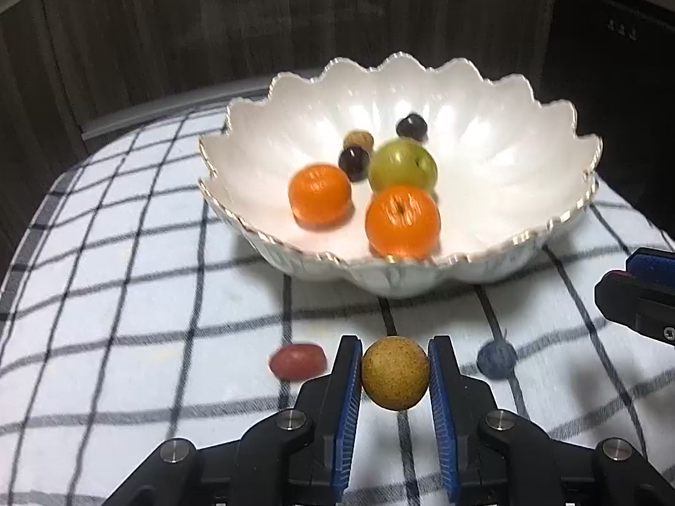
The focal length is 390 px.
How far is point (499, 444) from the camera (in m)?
0.07
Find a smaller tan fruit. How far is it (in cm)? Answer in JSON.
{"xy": [393, 367], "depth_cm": 10.8}
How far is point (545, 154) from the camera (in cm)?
28.7
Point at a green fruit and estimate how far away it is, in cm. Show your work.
Pixel: (400, 160)
Opposite edges: (370, 165), (435, 164)
Apparent size = √((435 − 370)² + (165 − 164)²) = 65 px
Physical size ≈ 4.5 cm
Depth = focal length × physical size / apparent size = 390 × 4.5 / 65 = 27.0 cm
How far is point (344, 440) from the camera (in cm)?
7.4
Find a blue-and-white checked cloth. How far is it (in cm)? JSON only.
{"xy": [138, 322], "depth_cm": 20.8}
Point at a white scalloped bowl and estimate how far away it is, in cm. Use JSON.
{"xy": [516, 168], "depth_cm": 30.7}
